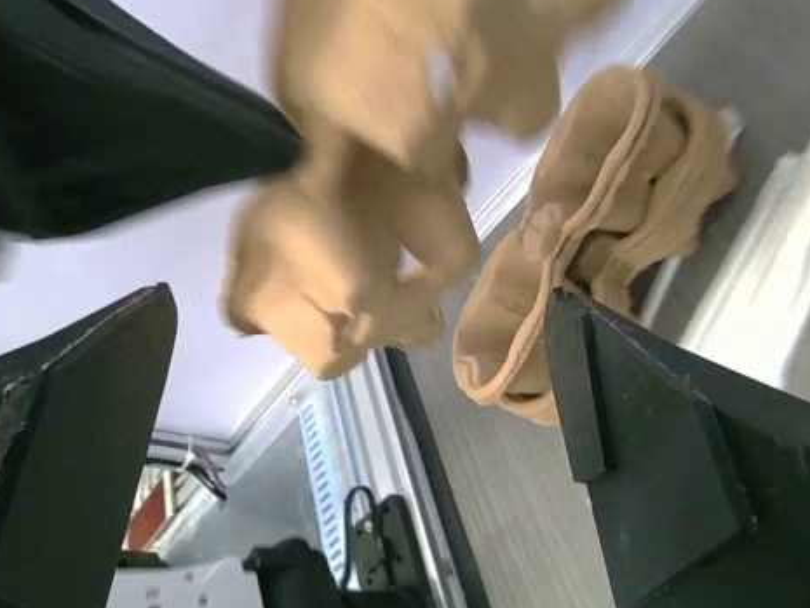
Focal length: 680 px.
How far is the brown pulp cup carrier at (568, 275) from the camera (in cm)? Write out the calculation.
True size ≈ 19.9 cm
Edge pixels: (489, 403), (682, 95)
Size in the image = sqrt((682 - 489)^2 + (403 - 95)^2) = 363 px
Depth = focal length * true size / size in the image = 680 * 19.9 / 363 = 37.3 cm
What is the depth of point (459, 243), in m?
0.24
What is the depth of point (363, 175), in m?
0.23
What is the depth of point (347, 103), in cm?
18.6
